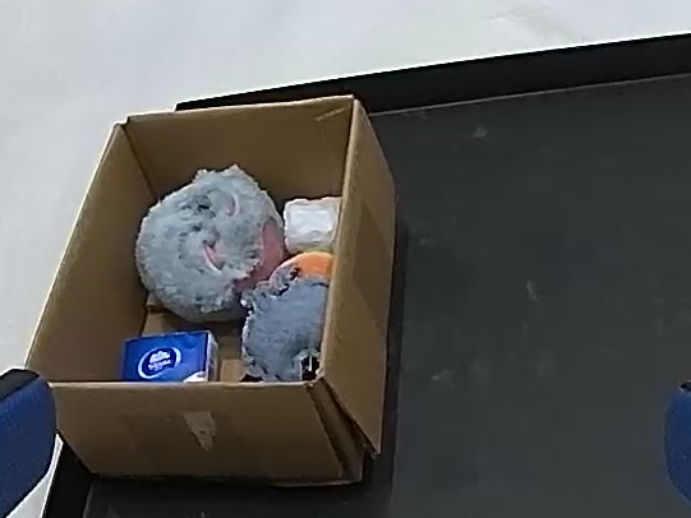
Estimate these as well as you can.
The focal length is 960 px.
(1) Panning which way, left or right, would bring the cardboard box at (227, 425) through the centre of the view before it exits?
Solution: left
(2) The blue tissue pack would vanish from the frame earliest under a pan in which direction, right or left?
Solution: right
